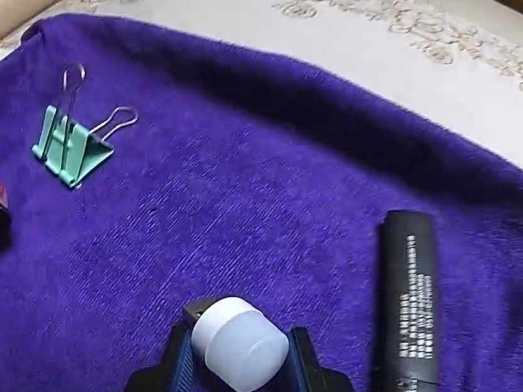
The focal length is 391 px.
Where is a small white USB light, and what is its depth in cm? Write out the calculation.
Pixel: (241, 344)
Edges: (203, 311), (273, 376)
Span in pixels = √((273 - 203)² + (376 - 311)²) = 96 px
Real span ≈ 2.8 cm
Distance from the camera = focal length × real span / span in pixels = 391 × 2.8 / 96 = 11.4 cm
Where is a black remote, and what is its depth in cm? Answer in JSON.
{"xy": [411, 309], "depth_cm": 12.4}
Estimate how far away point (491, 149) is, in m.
0.186
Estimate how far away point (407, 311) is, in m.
0.124
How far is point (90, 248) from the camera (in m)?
0.154
